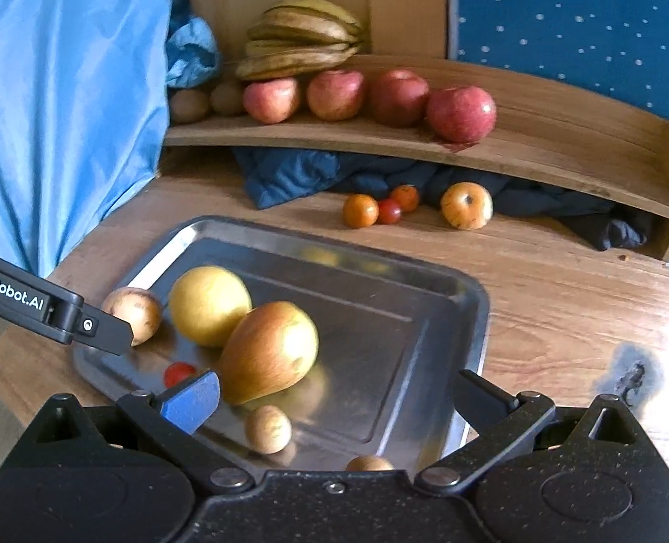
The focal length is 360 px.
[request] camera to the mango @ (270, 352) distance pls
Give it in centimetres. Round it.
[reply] Maybe 20 cm.
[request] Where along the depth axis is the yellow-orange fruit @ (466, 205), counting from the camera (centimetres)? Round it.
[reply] Estimated at 31 cm.
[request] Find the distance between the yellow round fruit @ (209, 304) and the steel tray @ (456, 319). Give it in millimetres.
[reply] About 176 mm apart.
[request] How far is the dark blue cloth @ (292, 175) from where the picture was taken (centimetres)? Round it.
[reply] It's about 38 cm away.
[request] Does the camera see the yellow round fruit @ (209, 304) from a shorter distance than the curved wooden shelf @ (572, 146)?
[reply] yes
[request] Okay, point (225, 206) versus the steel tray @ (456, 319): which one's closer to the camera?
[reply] The steel tray @ (456, 319) is closer.
